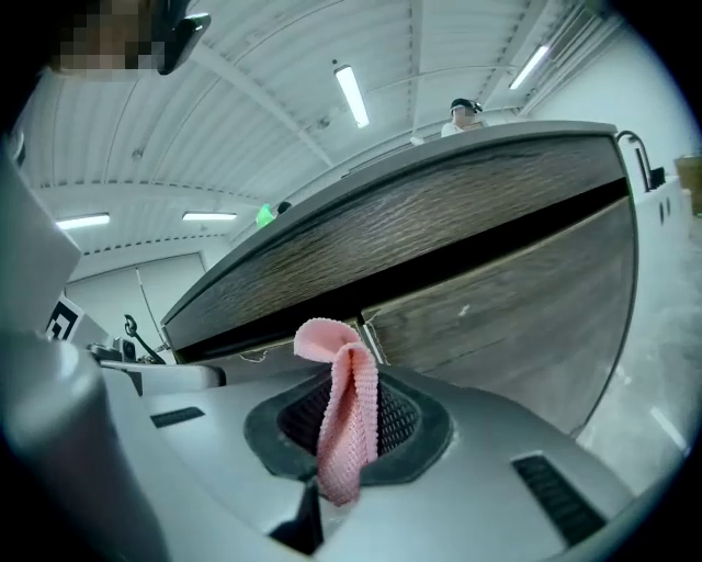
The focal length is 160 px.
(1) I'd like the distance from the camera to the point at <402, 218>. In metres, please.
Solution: About 0.099 metres
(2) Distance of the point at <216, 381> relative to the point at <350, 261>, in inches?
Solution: About 5.5 inches
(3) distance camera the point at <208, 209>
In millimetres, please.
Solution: About 2427 millimetres
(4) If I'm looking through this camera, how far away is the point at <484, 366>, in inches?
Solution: About 4.5 inches
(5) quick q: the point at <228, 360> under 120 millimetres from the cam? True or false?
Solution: False
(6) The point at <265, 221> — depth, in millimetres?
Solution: About 466 millimetres
